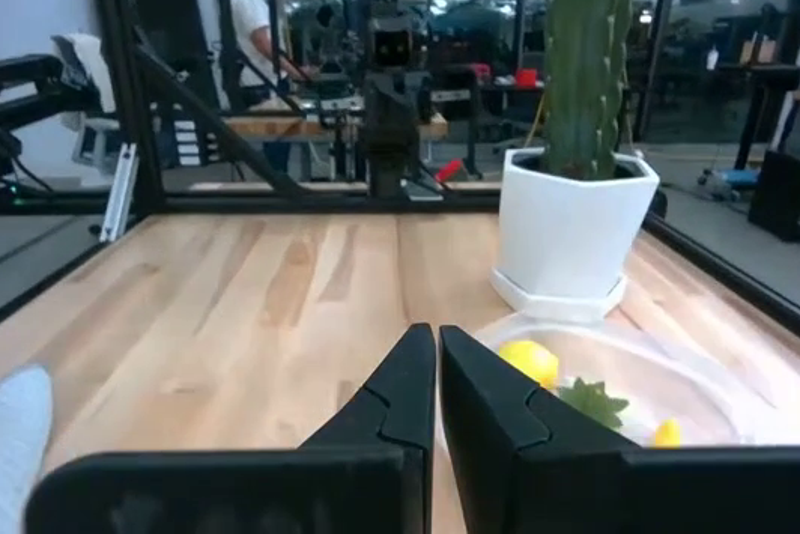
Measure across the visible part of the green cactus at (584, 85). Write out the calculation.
True size ≈ 6.1 cm
Edge pixels: (546, 85), (622, 86)
Apparent size = sqrt((622 - 546)^2 + (86 - 85)^2) = 76 px
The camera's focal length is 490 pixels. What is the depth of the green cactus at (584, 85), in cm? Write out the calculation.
Depth = focal length * true size / apparent size = 490 * 6.1 / 76 = 39.3 cm
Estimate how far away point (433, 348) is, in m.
0.092
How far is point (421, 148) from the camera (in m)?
0.750
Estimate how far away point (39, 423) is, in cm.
31.1
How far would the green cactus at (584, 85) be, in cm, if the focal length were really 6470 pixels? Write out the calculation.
Depth = focal length * true size / apparent size = 6470 * 6.1 / 76 = 519.3 cm
